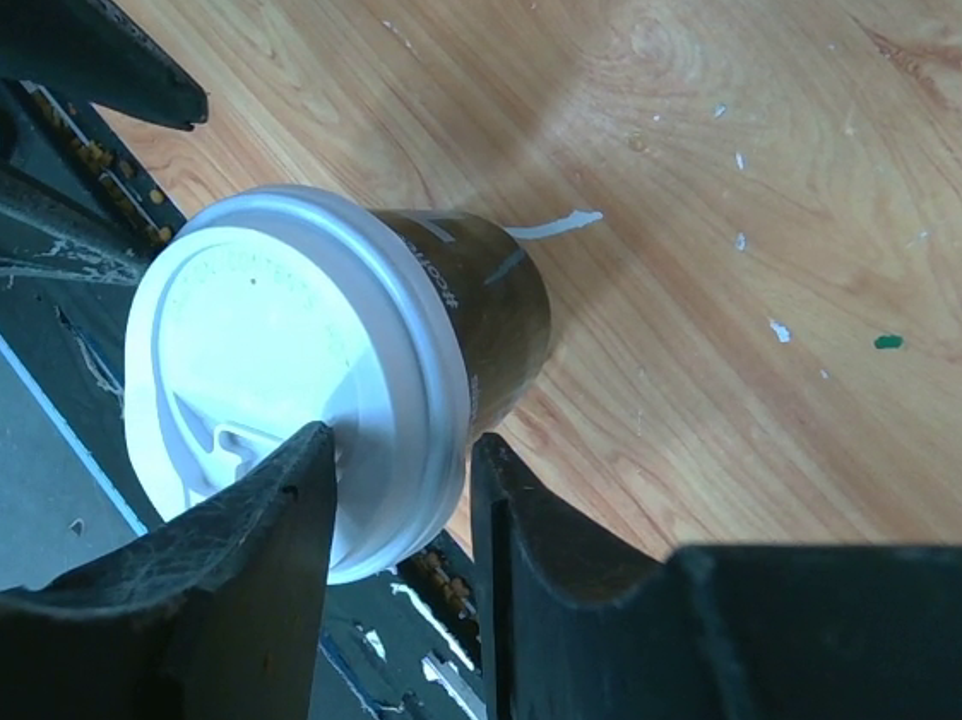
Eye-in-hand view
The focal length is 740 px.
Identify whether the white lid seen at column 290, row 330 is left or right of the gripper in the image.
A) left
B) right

A

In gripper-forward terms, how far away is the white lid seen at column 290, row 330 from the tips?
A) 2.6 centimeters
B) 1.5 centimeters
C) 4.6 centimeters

B

